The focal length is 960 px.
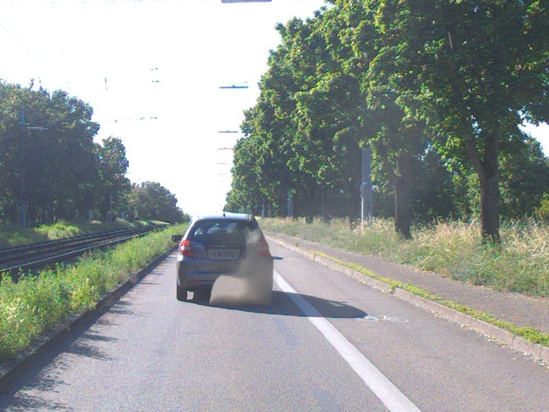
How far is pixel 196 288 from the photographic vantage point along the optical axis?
16.1m

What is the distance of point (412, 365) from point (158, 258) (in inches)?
815

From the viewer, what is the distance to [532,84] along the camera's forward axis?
78.4 ft

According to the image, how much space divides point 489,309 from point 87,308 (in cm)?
596

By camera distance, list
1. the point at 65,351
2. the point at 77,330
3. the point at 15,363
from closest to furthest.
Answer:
the point at 15,363
the point at 65,351
the point at 77,330

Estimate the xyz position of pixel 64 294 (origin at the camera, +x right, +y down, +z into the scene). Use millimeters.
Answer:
(-2724, 1090, 12363)

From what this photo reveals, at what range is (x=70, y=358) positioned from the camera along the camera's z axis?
10.1 meters

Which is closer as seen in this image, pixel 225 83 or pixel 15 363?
pixel 15 363

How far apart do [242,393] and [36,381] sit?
193 centimetres

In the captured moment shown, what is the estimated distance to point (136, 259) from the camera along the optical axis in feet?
80.5

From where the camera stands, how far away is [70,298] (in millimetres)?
12520

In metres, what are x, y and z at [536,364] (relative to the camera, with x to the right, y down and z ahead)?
(2.80, 1.61, 10.42)

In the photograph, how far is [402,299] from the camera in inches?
720

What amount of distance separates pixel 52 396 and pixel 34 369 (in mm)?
1375

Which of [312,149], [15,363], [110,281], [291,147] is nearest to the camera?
[15,363]

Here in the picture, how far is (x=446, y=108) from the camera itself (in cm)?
2221

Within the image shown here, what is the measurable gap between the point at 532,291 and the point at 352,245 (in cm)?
2097

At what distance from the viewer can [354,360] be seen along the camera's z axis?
34.0 feet

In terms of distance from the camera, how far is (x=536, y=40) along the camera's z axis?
2054cm

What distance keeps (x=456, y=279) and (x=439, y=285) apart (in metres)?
1.53

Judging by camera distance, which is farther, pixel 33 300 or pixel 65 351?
pixel 33 300

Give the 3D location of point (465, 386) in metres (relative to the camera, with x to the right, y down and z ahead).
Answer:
(1.75, 1.58, 8.89)

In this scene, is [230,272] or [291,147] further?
[291,147]
